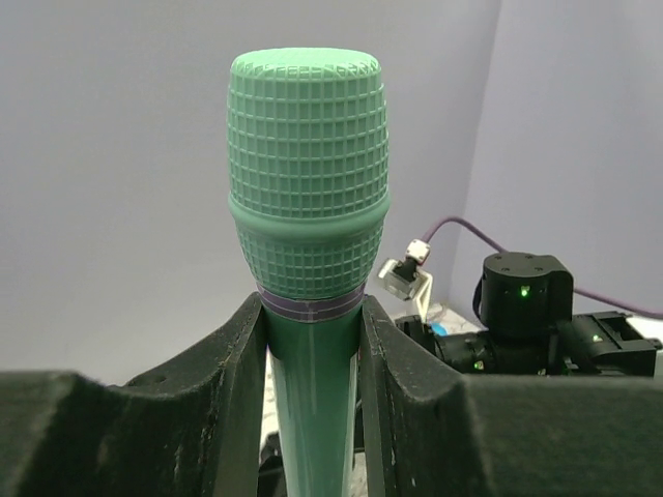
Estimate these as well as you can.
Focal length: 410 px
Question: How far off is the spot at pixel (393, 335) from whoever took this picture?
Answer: ~10.1 cm.

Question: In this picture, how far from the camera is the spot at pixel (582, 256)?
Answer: ~87.5 cm.

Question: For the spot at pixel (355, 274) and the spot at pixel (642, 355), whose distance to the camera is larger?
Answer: The spot at pixel (642, 355).

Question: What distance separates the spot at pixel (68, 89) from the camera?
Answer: ~60.6 cm.

